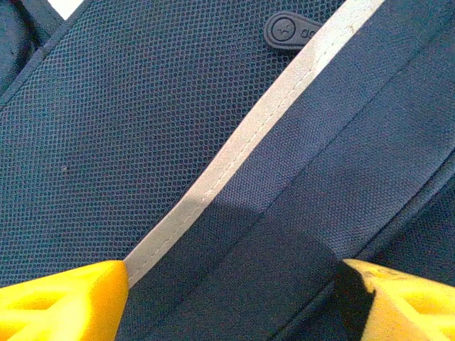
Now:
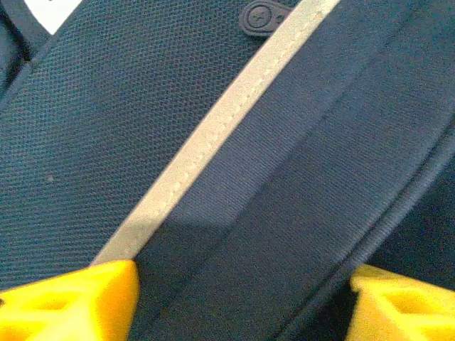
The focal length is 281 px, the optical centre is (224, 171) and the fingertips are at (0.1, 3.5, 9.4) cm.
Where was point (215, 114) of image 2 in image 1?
[246, 123]
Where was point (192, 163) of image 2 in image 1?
[224, 170]
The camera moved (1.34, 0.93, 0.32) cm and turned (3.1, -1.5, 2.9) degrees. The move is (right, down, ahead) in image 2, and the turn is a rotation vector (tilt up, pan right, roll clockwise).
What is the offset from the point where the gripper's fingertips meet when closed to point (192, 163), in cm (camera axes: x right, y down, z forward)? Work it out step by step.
Same point in image 1: (224, 170)
Lens distortion: small
Without the rotation = (224, 170) rotated by (-3.1, 1.5, -2.9) degrees = (232, 185)
Parallax in x = 232 - 192 = 40 px
Pixels from centre = 232 - 224 = 8 px
Depth = (focal length × move right - pixels from centre × move ahead) / parallax = (281 × 1.34 - 8 × 0.32) / 40 = (376.54 - 2.56) / 40 = 373.98 / 40 = 9.3 cm
Right of the camera = (x - centre x) × depth / focal length = (192 - 224) × 9.3 / 281 = -1.1 cm
Down from the camera = (y - centre y) × depth / focal length = (163 - 171) × 9.3 / 281 = -0.3 cm
From the fingertips = (right, down, depth) - fingertips = (-1.1, -0.3, 9.3) - (0.1, 3.5, 9.4) = (-1.2, -3.8, -0.1) cm
Between the fingers? no
